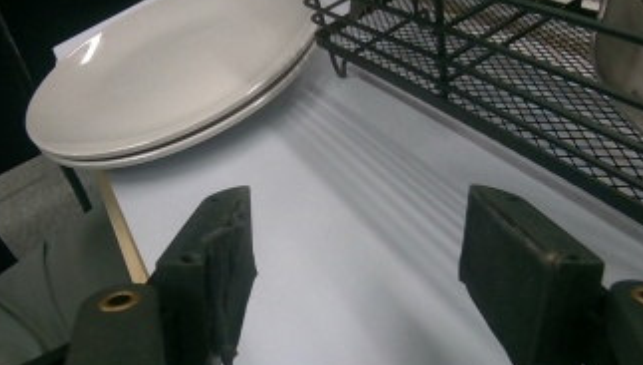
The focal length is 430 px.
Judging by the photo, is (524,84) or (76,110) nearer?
(524,84)

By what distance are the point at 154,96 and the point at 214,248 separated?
0.235 m

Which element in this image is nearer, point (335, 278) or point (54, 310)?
point (335, 278)

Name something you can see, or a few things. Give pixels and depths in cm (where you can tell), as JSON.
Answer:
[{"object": "pale blue sheet", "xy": [347, 276], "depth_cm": 16.1}, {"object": "wire rack", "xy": [514, 56]}]

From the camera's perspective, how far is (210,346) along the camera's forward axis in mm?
72

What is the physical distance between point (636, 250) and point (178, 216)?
0.603ft

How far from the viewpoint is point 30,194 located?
1.384 m

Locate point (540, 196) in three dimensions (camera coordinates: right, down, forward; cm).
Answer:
(8.2, 0.5, 16.2)

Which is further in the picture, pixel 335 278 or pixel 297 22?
pixel 297 22

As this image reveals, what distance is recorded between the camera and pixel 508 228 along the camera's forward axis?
7.9 centimetres

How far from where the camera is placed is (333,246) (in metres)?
0.172

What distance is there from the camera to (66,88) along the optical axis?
0.294m

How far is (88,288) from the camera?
28.0 centimetres

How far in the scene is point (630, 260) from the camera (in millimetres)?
138

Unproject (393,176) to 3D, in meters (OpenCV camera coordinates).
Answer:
(0.031, -0.003, 0.189)

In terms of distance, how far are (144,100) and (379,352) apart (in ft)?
0.732

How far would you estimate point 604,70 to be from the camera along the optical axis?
0.397 ft

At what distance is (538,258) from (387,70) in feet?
0.482
